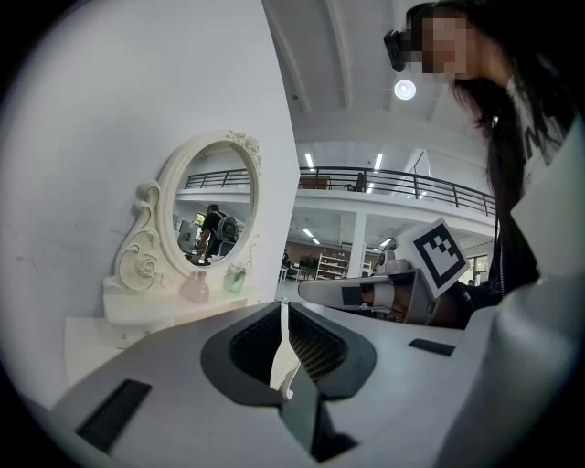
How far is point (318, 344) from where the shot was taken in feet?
0.229

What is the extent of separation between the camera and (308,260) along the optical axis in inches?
250.60

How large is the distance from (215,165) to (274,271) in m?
0.947

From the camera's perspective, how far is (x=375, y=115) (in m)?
3.079

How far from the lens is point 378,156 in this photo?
4292mm

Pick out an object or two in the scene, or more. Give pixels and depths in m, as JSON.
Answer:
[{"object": "vase", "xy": [236, 281], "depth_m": 0.603}, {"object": "pink container", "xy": [194, 288], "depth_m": 0.399}]

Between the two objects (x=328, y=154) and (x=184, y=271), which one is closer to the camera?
(x=184, y=271)

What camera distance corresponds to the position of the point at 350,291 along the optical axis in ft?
0.391

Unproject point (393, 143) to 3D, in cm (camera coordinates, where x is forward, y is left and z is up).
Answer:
(362.1, -355.4, 311.7)

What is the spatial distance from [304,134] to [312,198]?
2.809 metres

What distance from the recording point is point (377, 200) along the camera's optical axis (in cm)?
280.6

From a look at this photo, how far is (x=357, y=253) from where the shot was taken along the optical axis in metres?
2.636

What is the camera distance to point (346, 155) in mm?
4706

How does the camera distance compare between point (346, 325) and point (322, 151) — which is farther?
point (322, 151)

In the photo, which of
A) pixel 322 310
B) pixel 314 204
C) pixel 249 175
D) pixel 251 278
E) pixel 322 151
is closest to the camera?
pixel 322 310

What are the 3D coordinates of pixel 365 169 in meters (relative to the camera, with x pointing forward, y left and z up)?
(3.358, -2.061, 1.785)

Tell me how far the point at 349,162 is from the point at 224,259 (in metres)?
5.891

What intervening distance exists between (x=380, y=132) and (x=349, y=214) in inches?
130.20
